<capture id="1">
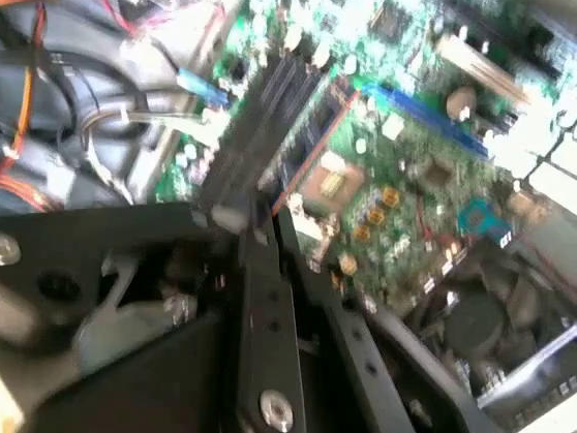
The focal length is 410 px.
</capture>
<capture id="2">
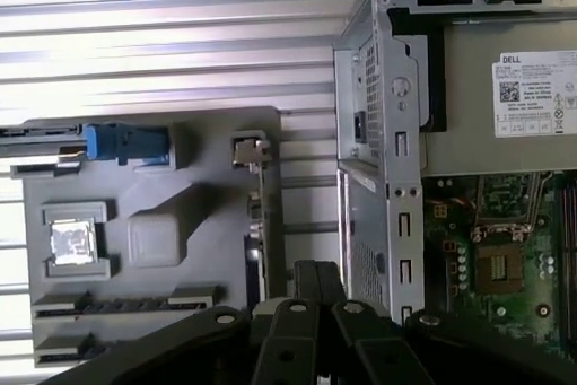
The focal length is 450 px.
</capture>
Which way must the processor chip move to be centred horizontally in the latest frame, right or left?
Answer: Right.
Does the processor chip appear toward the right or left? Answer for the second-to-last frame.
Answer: Right.
